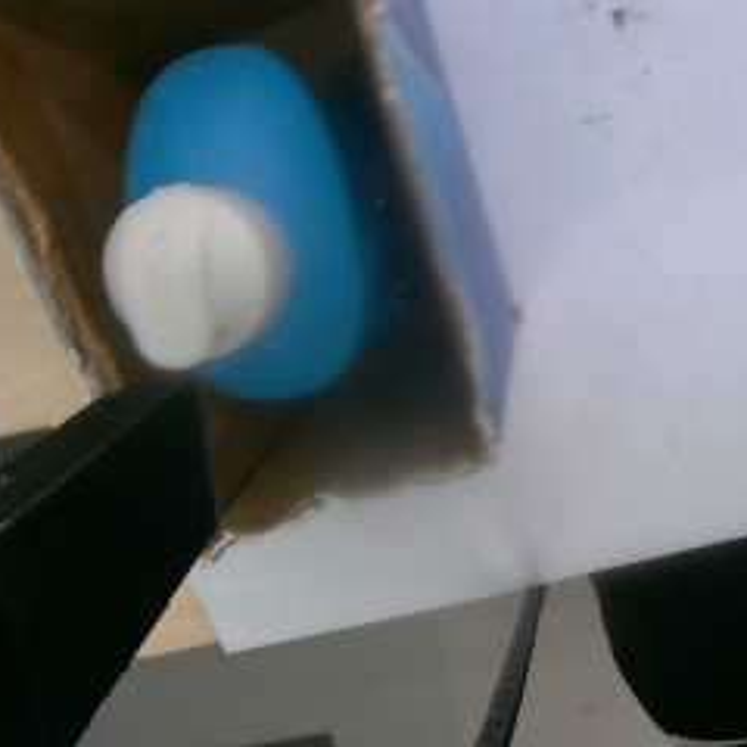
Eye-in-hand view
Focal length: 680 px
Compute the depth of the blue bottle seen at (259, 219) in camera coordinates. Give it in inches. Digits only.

5.3

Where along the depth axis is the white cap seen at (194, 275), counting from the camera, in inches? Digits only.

4.7

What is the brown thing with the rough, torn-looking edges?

It is an open cardboard box.

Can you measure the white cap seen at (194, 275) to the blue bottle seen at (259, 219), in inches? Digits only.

0.8

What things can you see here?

There is a blue bottle with a white cap in an open cardboard box, a white surface, a dark cable and some black gripper parts.

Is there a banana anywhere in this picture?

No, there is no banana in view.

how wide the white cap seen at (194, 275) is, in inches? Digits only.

1.3

